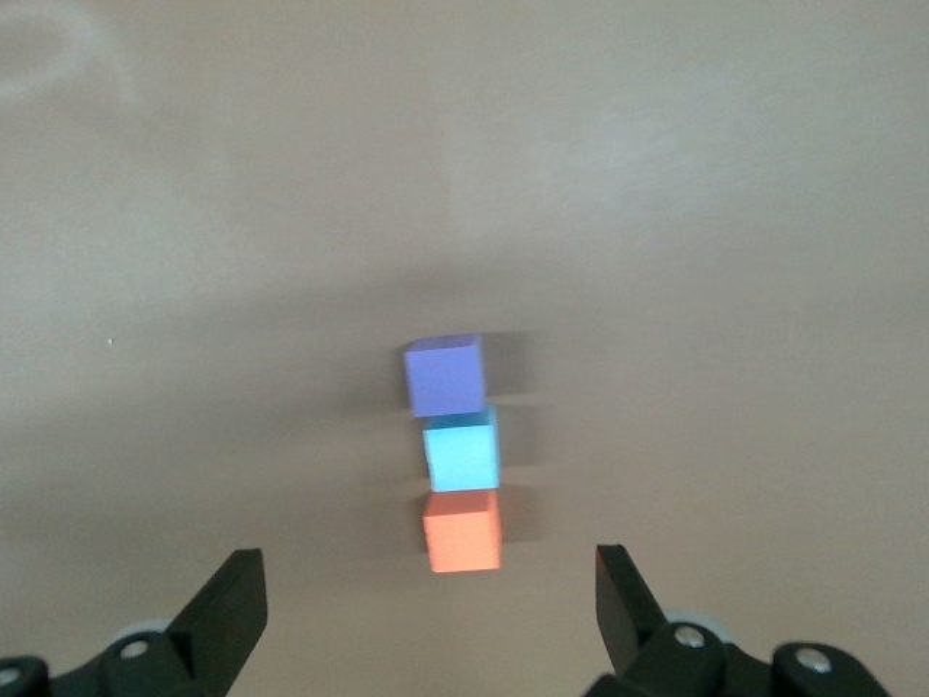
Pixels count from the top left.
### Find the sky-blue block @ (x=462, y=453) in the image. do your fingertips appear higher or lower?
In the image, the fingertips appear lower than the sky-blue block @ (x=462, y=453).

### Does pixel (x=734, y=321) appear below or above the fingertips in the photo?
Pixel (x=734, y=321) appears above the fingertips in the photo.

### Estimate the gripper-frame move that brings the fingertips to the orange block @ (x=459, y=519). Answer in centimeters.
Go 0.6 centimeters right, 13.8 centimeters down and 34.5 centimeters forward.

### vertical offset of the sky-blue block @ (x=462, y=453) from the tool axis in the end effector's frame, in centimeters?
Move the gripper 7.3 centimeters down.

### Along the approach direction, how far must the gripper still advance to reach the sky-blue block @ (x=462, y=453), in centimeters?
34.0 centimeters in the pointing direction.

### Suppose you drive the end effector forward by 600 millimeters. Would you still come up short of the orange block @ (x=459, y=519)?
No

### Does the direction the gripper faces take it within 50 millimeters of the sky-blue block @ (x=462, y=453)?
No

